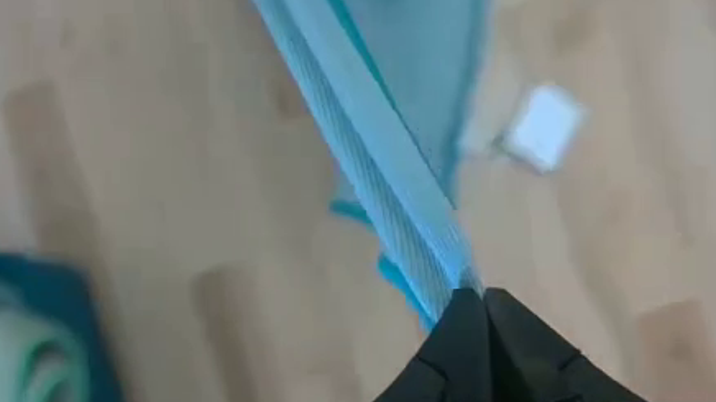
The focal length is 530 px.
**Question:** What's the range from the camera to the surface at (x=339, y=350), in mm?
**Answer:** Looks like 337 millimetres.

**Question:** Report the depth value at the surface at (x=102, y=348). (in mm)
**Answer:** The depth is 354 millimetres.

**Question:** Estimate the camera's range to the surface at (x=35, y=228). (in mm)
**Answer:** I'd say 364 millimetres.

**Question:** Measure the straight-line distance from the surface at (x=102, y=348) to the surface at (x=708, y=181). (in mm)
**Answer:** 402 millimetres or so.

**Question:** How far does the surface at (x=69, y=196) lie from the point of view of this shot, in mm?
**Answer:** Somewhere near 363 millimetres.

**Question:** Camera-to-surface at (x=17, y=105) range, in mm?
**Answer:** About 370 millimetres from the camera.

